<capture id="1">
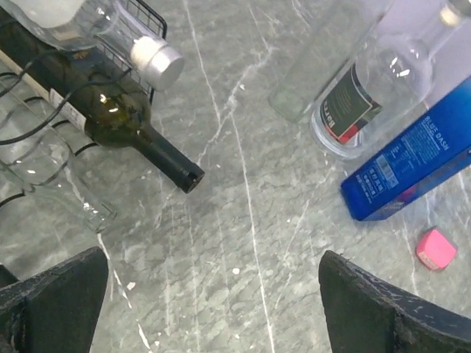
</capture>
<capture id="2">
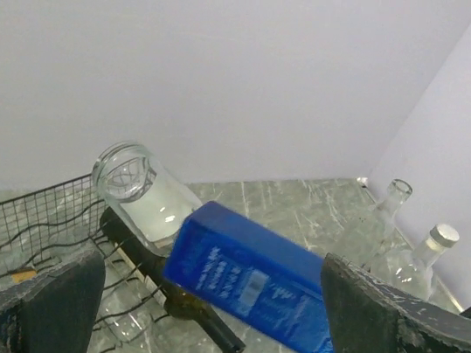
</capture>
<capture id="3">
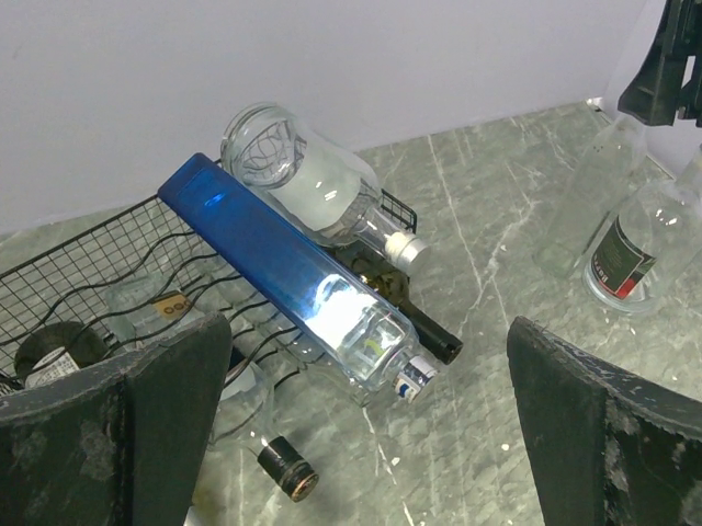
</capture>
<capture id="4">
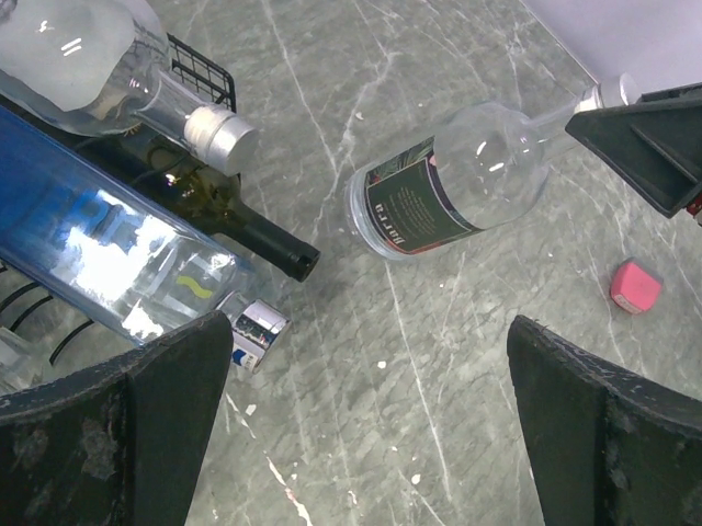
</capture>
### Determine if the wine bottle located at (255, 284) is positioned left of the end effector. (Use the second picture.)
No.

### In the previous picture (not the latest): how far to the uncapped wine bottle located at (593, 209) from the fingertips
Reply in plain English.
43.7 centimeters away.

